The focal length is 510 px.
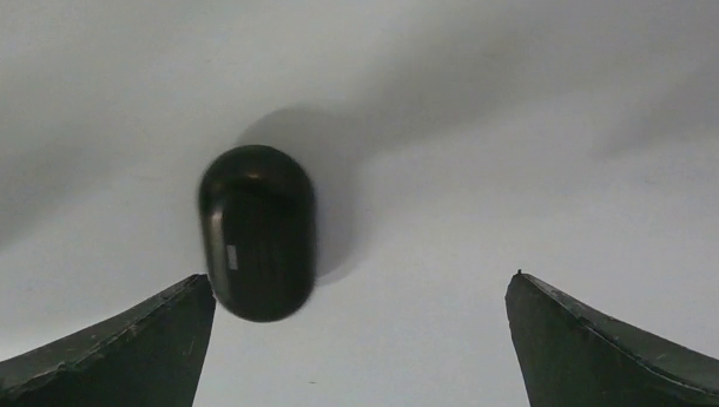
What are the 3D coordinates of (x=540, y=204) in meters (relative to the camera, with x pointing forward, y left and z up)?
(0.187, -0.067, -0.001)

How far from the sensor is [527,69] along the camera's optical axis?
6.47 inches

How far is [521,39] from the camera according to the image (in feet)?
0.526

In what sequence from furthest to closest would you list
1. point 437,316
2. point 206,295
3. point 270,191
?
point 437,316
point 270,191
point 206,295

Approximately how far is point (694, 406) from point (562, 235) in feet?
0.440

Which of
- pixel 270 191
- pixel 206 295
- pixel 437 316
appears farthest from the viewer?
pixel 437 316

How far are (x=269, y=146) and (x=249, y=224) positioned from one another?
2.8 cm

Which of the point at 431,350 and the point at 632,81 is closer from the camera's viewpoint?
the point at 632,81

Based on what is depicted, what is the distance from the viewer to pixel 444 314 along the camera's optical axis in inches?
8.27

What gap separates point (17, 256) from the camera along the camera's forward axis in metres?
0.193

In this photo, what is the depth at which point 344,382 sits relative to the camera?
22.7 cm

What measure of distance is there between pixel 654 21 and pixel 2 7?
0.198 meters

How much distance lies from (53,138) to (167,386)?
105 millimetres

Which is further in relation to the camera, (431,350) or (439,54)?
(431,350)

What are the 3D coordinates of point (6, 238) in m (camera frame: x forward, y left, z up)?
(0.189, 0.133, -0.013)

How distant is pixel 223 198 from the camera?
0.164 metres

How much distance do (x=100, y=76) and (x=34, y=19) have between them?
0.076ft

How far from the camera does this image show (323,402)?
0.764 ft

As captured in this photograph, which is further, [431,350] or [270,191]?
[431,350]

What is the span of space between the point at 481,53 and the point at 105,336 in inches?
5.18

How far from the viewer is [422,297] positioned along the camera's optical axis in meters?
0.206

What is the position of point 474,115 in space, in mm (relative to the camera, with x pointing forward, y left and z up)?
(171, -38, 29)

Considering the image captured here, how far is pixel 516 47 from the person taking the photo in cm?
16.1
